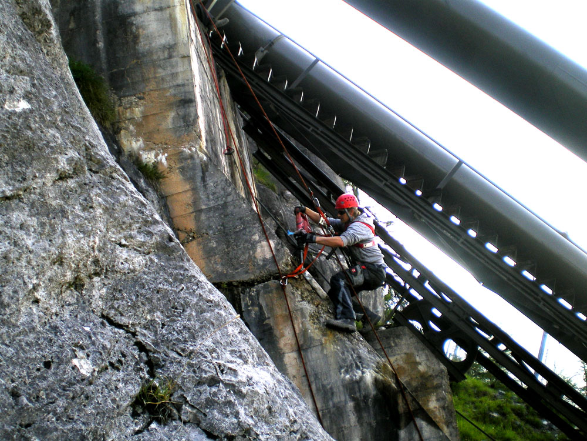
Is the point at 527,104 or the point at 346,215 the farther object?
the point at 346,215

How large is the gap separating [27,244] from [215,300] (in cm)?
89

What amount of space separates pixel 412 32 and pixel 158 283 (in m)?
2.52

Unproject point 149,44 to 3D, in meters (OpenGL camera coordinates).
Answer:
(-1.77, 2.16, -6.13)

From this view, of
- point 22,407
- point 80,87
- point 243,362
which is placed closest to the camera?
point 22,407

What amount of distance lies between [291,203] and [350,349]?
7.78 metres

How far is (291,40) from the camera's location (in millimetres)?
7699

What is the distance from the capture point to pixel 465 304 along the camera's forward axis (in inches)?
307

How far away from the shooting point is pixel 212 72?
285 inches

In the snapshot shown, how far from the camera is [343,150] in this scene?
25.0ft

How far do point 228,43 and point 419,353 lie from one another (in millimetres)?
5617

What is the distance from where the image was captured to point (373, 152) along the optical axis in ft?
25.0

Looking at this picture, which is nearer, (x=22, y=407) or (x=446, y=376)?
(x=22, y=407)

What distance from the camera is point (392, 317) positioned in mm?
8336

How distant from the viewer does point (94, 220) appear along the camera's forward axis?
2.39 metres

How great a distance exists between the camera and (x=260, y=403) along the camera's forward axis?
7.29ft

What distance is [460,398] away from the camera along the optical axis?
11141 mm

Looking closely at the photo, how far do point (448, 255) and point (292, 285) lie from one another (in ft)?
10.8

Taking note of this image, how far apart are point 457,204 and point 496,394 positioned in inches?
249

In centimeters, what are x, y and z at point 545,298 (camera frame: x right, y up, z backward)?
(358, -111, -708)

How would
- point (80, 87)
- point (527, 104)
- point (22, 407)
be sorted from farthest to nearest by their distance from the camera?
point (80, 87)
point (527, 104)
point (22, 407)

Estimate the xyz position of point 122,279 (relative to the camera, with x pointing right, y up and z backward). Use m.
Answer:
(-0.80, -0.28, -2.34)

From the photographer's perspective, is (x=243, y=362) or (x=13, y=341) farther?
(x=243, y=362)
